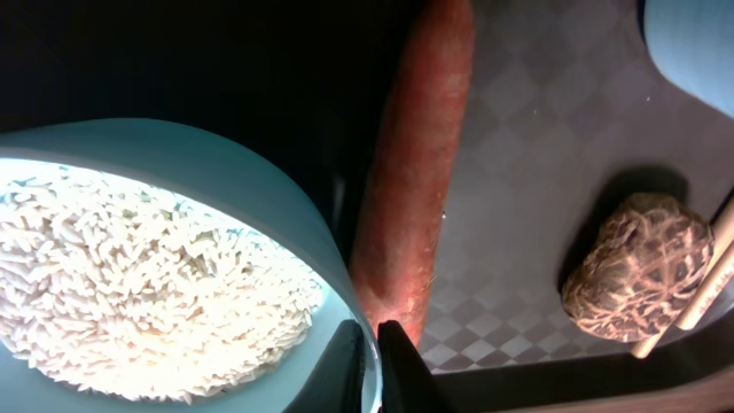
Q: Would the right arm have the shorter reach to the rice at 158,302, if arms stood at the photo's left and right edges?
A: no
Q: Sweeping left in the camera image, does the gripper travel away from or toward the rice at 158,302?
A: toward
